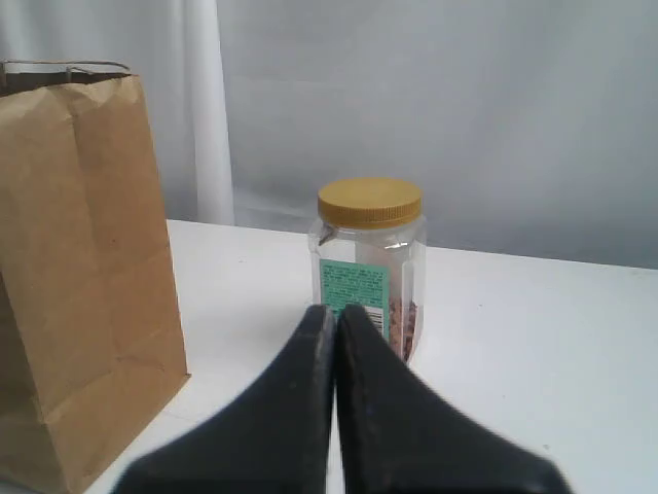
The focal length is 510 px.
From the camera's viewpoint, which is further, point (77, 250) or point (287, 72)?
point (287, 72)

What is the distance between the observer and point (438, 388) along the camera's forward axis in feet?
1.467

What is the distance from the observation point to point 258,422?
0.070 m

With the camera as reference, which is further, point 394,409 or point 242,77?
point 242,77

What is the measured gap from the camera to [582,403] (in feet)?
1.395

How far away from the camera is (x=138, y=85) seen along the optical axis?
1.220 ft

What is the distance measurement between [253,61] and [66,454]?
23.44 inches

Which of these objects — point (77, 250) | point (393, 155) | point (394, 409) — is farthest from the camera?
point (393, 155)

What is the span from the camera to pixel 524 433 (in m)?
0.397

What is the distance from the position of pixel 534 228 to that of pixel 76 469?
2.084 ft

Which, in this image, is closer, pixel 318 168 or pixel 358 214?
pixel 358 214

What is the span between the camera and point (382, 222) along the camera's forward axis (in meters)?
0.379

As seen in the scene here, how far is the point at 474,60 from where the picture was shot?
0.667 metres

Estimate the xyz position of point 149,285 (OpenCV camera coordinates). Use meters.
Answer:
(-0.144, 0.048, 0.412)

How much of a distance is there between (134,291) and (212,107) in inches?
18.72

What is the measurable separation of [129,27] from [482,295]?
64.4 cm

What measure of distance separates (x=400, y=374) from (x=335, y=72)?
2.298 feet

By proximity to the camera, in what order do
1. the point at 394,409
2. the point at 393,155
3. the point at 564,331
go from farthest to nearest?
the point at 393,155
the point at 564,331
the point at 394,409

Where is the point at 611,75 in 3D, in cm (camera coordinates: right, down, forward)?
(35.0, -18.5, 63.2)

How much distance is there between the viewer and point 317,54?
74.0 centimetres

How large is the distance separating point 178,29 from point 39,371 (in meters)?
0.582

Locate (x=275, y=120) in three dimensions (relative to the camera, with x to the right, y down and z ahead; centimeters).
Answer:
(-8.4, -16.7, 80.4)

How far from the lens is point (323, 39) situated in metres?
0.724
